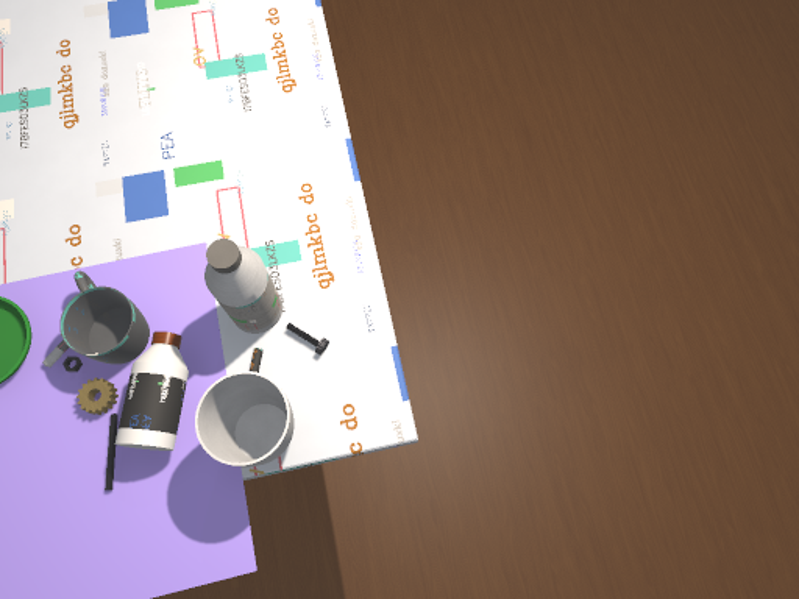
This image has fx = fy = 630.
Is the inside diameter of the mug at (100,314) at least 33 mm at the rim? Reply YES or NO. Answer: YES
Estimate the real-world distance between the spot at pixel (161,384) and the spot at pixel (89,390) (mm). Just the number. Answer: 97
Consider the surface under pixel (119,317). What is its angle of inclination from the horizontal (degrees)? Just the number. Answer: 1
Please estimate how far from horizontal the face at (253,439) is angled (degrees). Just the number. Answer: 0
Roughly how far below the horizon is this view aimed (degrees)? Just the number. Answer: 71
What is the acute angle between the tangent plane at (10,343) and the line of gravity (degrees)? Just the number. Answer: 90
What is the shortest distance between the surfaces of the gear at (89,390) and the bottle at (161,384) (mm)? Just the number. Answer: 23
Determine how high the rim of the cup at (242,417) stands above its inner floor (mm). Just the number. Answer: 102
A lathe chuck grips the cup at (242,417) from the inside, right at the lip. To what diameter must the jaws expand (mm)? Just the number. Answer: 83
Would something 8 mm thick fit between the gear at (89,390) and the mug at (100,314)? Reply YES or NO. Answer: YES
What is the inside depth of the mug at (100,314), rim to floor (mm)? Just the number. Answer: 57
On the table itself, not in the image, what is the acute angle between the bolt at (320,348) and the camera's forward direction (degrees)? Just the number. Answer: 62
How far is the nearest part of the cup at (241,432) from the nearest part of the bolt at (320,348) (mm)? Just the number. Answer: 68
